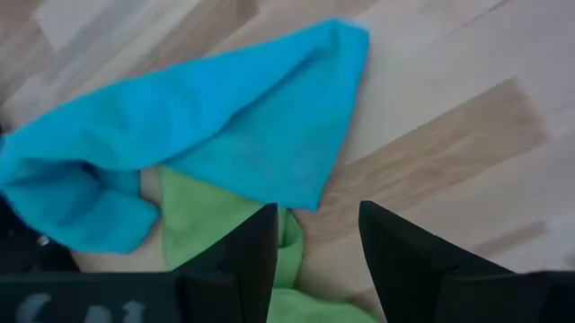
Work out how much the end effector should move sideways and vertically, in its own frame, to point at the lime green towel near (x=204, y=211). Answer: 7.8 cm to the left / 5.7 cm down.
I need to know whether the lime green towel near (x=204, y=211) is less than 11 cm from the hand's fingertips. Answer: Nope.
